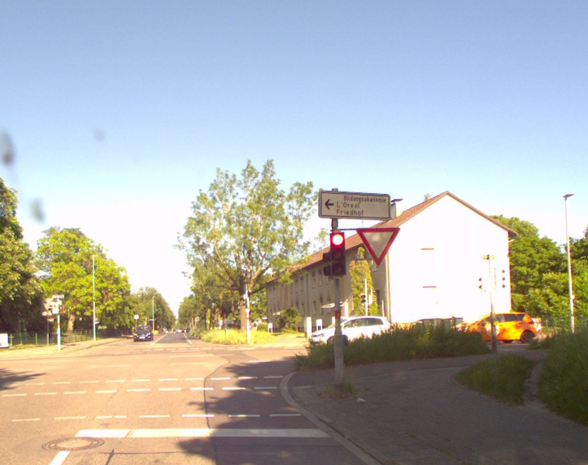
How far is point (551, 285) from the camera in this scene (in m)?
39.0

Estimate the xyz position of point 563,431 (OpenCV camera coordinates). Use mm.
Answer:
(3107, 2376, 6638)

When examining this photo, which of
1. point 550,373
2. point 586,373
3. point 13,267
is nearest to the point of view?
point 586,373

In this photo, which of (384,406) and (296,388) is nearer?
(384,406)

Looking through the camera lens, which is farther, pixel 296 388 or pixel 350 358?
pixel 350 358

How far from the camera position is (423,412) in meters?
7.89

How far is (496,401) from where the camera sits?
8601mm

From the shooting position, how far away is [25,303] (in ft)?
99.1

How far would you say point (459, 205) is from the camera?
137ft

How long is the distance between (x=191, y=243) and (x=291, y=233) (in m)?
7.62

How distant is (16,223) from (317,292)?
29.9 metres

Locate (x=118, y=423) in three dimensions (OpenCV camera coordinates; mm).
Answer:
(-2584, 2761, 6898)

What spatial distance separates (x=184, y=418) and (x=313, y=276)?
48.0 metres

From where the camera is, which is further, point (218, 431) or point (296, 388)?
point (296, 388)

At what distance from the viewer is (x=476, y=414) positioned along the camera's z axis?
301 inches

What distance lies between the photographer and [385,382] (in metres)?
10.7

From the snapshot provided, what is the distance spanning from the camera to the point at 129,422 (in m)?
6.84

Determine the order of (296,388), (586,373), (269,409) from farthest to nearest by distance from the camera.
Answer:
(296,388) > (269,409) > (586,373)

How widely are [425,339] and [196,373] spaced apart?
6.53 metres

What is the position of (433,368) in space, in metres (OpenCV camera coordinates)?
(2.99, 3.03, 12.00)

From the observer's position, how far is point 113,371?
1498 centimetres

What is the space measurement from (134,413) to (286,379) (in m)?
5.39

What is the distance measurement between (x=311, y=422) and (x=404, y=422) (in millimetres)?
1273
